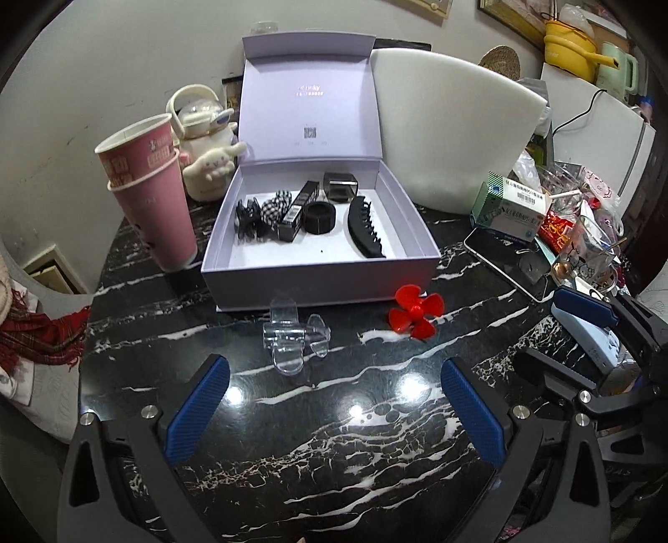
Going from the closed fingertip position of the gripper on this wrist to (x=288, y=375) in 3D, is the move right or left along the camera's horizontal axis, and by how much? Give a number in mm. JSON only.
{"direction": "left", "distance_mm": 38}

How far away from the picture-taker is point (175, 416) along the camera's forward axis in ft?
0.205

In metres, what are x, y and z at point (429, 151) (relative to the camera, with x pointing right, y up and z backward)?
(0.144, 0.195, -0.326)

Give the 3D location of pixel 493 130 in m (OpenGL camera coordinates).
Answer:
(0.225, 0.214, -0.260)

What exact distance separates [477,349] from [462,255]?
0.143 metres

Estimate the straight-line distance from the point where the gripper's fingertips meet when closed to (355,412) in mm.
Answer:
94

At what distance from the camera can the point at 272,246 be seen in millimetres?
303

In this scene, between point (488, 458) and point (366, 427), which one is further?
point (366, 427)

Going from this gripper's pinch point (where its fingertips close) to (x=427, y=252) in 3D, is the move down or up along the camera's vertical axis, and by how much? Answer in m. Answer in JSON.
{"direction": "up", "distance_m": 0.065}

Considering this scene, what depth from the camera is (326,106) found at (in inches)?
13.28

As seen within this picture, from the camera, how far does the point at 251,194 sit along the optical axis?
0.378 metres

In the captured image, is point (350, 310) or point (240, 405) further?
point (350, 310)

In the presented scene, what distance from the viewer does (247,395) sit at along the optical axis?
192 millimetres

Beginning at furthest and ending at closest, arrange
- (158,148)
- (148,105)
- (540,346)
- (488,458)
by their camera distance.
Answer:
(148,105) > (540,346) > (158,148) > (488,458)

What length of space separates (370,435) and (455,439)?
2.98 inches

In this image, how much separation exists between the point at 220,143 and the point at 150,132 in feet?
0.545

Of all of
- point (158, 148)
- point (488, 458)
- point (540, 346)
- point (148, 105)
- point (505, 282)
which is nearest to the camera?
point (488, 458)

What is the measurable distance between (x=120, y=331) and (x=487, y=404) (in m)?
0.333

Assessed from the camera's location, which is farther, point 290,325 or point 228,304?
point 228,304

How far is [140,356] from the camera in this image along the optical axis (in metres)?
0.201

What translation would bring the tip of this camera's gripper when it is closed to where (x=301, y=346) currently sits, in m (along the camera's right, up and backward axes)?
(-0.026, -0.018, -0.075)

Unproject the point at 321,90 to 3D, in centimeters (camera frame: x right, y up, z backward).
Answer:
(-1.8, 31.2, -33.1)

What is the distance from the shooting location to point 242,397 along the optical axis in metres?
0.191

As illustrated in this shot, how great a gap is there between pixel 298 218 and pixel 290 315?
136mm

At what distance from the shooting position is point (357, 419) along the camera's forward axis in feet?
0.607

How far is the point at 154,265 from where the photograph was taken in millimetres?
282

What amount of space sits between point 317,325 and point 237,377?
0.089 m
